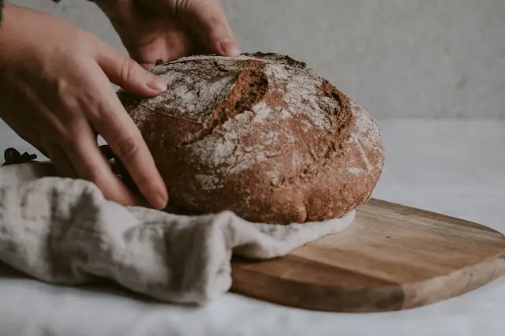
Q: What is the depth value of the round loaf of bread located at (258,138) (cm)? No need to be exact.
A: 82 cm.
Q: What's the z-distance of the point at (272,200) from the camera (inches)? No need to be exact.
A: 32 in.
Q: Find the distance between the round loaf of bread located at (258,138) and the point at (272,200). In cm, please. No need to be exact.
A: 5 cm.
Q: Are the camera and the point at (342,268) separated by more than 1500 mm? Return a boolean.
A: False
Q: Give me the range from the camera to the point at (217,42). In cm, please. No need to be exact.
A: 98 cm.
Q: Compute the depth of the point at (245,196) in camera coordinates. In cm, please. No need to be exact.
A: 80 cm.
